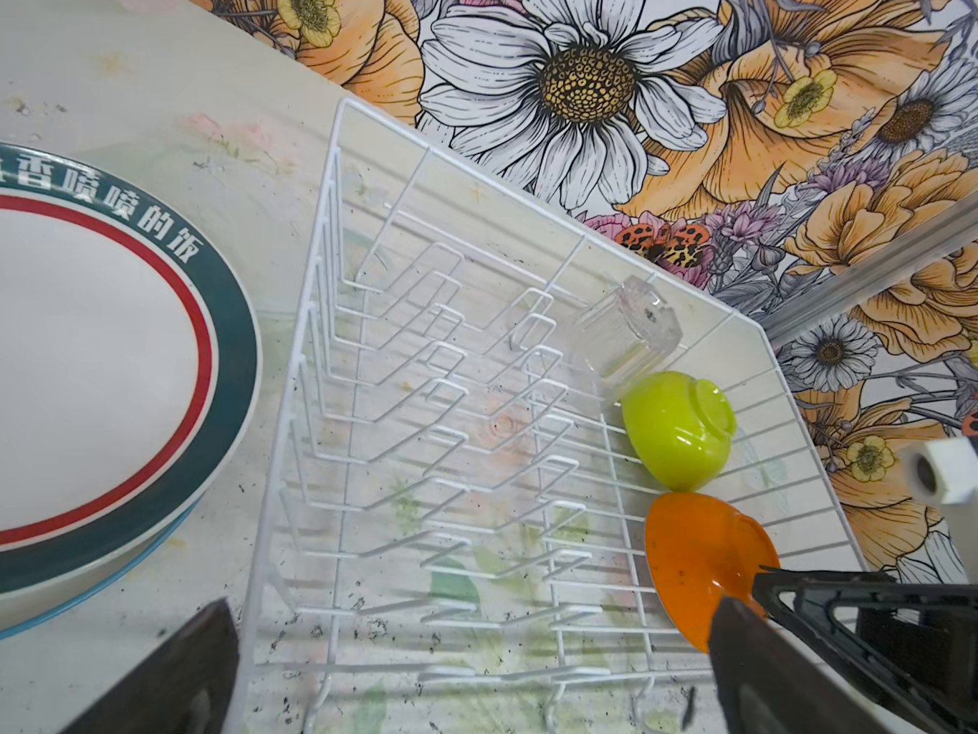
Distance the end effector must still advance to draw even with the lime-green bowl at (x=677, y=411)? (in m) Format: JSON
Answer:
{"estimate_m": 0.290}
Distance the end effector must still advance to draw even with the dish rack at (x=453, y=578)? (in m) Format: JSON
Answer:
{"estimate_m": 0.156}
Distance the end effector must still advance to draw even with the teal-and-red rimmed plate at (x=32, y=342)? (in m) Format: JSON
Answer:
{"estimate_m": 0.147}
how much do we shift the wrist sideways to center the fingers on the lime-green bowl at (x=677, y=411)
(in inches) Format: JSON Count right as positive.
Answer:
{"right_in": 7.0}
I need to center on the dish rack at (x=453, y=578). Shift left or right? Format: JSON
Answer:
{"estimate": "left"}
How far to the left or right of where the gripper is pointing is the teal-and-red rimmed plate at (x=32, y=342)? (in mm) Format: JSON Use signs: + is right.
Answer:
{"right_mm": -207}
